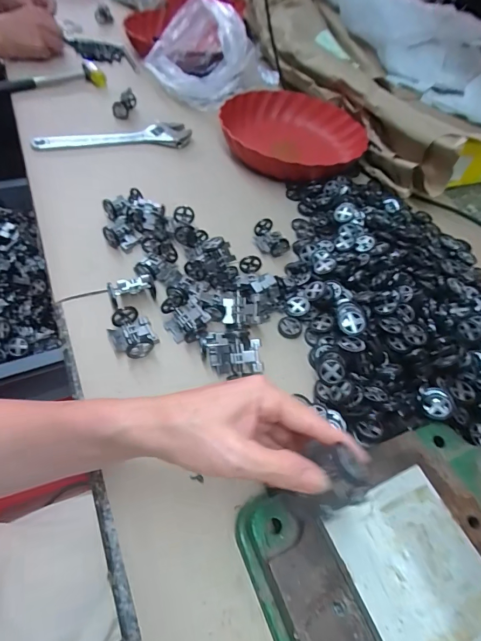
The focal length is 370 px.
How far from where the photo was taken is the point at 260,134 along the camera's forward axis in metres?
0.680

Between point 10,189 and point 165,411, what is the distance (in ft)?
2.107

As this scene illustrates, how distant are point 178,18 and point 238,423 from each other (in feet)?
2.733

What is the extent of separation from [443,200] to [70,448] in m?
0.650

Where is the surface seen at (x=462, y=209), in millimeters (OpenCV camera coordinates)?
(369, -185, 617)

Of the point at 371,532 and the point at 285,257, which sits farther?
the point at 285,257

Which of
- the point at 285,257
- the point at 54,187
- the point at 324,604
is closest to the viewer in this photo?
the point at 324,604

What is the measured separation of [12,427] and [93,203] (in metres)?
0.447

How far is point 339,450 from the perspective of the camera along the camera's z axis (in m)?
0.220

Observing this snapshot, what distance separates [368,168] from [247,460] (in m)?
0.575

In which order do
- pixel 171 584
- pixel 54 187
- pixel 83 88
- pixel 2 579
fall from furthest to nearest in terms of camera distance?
pixel 83 88 > pixel 54 187 > pixel 2 579 > pixel 171 584

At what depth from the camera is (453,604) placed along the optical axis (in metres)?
0.240

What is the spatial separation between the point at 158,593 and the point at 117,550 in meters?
0.042

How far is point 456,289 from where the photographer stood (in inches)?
17.07

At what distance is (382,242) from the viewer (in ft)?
1.558

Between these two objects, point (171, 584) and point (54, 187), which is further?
point (54, 187)

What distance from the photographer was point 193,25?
2.414ft

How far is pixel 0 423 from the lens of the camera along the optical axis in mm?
265

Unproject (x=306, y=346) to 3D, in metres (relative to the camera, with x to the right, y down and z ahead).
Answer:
(0.073, 0.029, 0.411)

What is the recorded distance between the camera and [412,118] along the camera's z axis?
0.543 meters

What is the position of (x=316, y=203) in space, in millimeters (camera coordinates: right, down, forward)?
(113, -175, 554)

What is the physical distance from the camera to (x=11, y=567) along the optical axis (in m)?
0.357

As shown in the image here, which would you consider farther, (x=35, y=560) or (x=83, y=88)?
(x=83, y=88)
